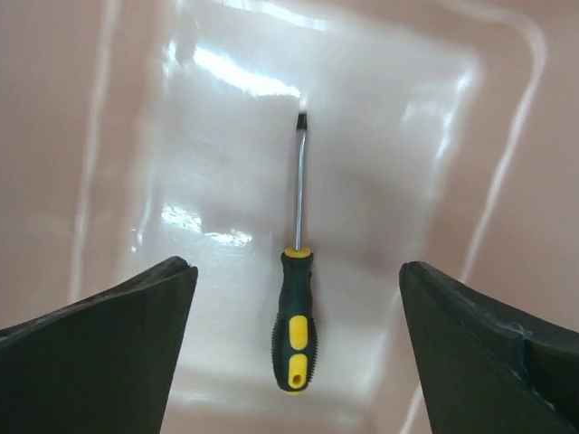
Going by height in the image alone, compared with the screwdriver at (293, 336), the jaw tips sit higher.
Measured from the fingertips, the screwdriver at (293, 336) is 8.0 cm away.
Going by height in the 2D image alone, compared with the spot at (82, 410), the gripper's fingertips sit higher.
